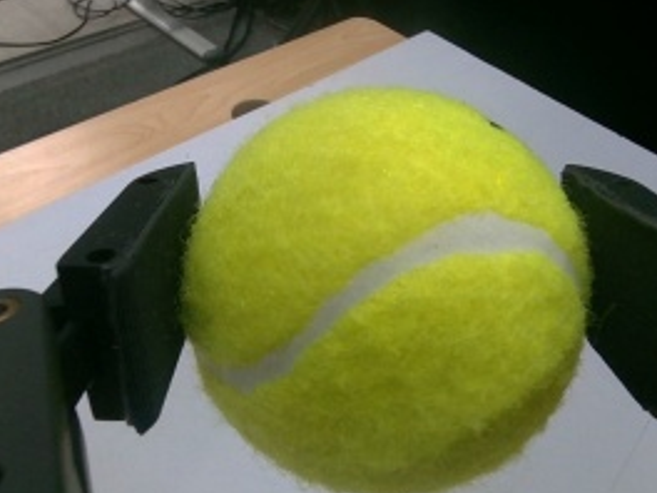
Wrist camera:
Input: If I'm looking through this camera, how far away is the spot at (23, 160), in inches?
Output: 17.8 inches
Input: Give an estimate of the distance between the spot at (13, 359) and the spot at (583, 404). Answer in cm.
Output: 34.4 centimetres
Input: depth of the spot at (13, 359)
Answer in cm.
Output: 6.5 centimetres
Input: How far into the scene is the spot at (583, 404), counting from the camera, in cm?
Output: 33.3 centimetres
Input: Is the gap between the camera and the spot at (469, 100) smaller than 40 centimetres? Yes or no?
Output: no
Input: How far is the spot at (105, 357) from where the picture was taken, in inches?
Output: 3.2 inches
